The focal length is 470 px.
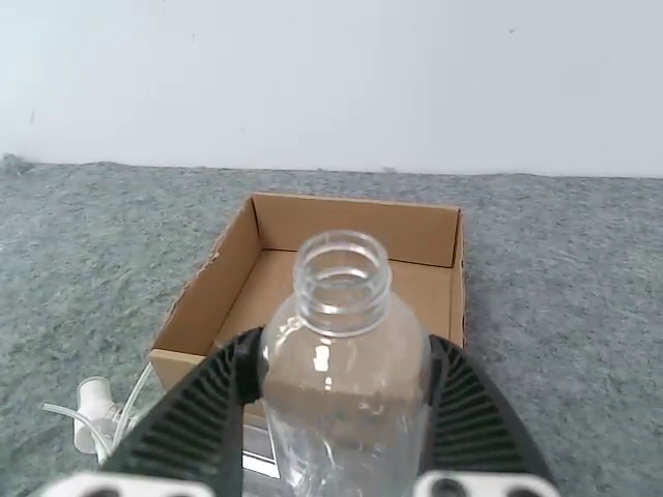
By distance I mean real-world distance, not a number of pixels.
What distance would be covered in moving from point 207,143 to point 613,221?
39.1cm

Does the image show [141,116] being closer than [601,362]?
No

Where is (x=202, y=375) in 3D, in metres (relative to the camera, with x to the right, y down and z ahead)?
(-0.030, 0.028, 0.102)

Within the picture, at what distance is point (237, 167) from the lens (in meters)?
0.499

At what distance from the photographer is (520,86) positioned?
0.414 m

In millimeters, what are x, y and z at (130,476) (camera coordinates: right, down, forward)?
(-34, 36, 75)

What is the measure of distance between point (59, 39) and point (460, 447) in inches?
19.87

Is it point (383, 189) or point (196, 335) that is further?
point (383, 189)

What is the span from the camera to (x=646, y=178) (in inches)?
17.74

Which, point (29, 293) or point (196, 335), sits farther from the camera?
point (29, 293)

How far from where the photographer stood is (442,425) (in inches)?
3.62

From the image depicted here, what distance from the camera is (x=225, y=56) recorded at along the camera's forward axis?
0.426 m

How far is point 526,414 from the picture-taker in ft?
0.874

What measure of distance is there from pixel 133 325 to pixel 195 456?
0.888 feet

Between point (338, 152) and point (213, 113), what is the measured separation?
0.422 feet

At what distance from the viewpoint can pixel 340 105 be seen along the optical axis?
0.443 meters

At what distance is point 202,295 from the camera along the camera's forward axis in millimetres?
291

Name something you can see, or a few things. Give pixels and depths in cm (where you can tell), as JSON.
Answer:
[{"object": "upright clear bottle", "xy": [343, 343]}, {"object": "box", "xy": [357, 220], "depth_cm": 34.5}]
